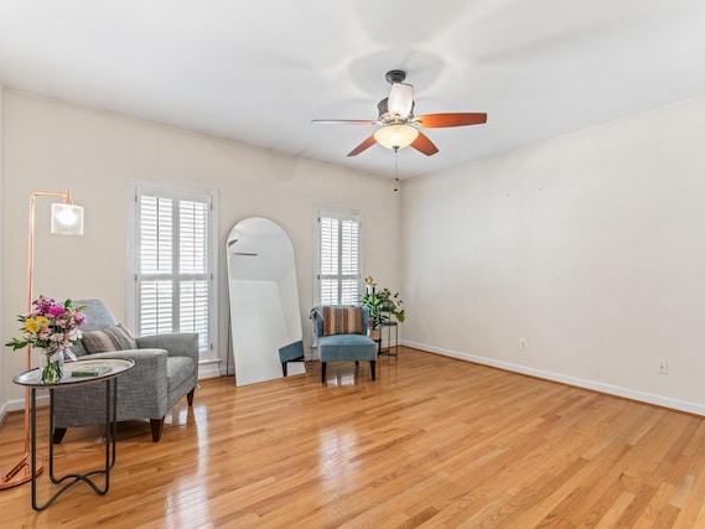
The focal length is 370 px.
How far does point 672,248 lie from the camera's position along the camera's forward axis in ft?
11.1

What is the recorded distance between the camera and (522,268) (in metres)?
4.51

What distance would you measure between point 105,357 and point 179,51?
215cm

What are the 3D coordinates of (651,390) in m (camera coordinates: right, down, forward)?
(2.80, 1.19, 3.50)

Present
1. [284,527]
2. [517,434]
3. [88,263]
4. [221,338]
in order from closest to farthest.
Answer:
[284,527], [517,434], [88,263], [221,338]

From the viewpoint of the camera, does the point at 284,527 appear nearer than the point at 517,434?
Yes

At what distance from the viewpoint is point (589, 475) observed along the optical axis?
227 cm

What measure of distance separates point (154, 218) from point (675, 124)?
5.07m

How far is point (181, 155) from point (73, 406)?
2.65 m

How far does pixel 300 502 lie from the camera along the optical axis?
197cm

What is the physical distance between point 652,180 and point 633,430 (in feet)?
7.43

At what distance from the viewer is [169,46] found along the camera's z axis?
101 inches

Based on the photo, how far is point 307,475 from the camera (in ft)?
7.33

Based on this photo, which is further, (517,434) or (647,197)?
(647,197)

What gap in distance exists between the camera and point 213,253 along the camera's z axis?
4.25 meters

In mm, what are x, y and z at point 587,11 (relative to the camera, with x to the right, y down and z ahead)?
(1394, -1497, 2206)

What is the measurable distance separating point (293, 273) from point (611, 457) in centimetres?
358

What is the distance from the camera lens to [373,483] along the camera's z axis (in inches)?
84.7

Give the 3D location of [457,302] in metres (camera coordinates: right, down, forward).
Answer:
(1.49, 0.54, 5.26)

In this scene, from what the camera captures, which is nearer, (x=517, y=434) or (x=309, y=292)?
(x=517, y=434)

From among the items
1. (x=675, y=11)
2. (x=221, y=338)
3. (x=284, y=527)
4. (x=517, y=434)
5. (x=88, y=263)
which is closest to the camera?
(x=284, y=527)

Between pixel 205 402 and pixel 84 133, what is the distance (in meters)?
2.77

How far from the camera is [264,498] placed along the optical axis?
6.55 ft
